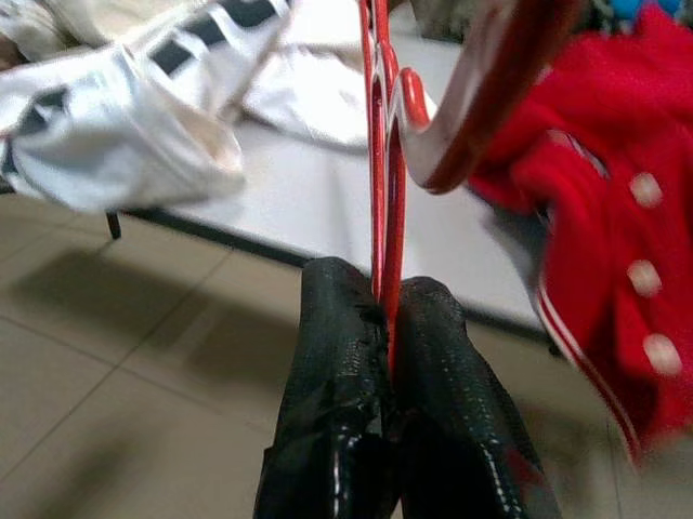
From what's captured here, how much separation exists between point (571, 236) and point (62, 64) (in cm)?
40.3

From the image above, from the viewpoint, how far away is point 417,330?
0.069 meters

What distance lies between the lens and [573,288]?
0.247m

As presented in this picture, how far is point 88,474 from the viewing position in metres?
0.815

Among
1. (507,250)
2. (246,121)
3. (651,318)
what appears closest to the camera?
(651,318)

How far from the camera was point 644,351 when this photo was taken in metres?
0.217

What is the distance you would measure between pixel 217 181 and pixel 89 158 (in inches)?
3.01

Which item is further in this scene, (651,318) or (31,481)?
(31,481)

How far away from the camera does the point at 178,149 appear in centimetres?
26.9

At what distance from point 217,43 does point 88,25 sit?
16.9 centimetres

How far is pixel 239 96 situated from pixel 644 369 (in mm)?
325

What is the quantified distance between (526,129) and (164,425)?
0.870 meters

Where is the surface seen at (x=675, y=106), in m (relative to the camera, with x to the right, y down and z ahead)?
(0.207, -0.093, 0.271)

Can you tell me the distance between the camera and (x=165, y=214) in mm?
288

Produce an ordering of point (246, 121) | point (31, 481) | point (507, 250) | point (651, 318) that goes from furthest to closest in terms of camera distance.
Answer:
1. point (31, 481)
2. point (246, 121)
3. point (507, 250)
4. point (651, 318)

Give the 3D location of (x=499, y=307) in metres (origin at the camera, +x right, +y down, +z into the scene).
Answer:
(0.092, 0.031, 0.258)

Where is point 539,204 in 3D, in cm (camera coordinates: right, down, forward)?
(13.2, -3.4, 29.4)

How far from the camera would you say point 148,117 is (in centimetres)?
25.3

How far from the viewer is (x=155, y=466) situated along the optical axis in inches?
32.65

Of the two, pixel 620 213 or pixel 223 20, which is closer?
pixel 620 213

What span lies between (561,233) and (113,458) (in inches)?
35.69

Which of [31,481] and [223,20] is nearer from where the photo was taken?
[223,20]

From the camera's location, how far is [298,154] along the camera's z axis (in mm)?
374
